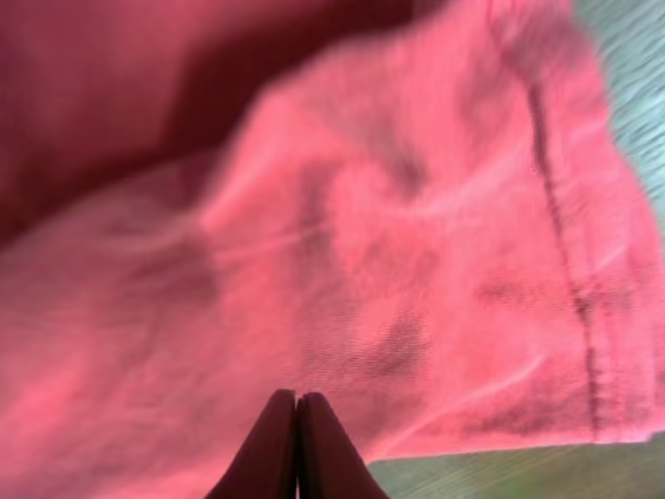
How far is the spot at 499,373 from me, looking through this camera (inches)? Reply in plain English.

The distance from the camera to the spot at 499,373 is 6.0 in.

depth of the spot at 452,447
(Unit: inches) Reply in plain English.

The range from the camera to the spot at 452,447 is 6.8 in.

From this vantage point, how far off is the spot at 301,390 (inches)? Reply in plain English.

The spot at 301,390 appears at a camera distance of 6.3 in.

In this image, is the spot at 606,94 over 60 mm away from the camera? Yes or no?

Yes.

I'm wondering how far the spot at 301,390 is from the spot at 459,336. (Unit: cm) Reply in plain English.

The vector from the spot at 459,336 to the spot at 301,390 has a length of 5.7 cm.

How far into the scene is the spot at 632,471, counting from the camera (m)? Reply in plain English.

The spot at 632,471 has a depth from the camera of 0.172 m.

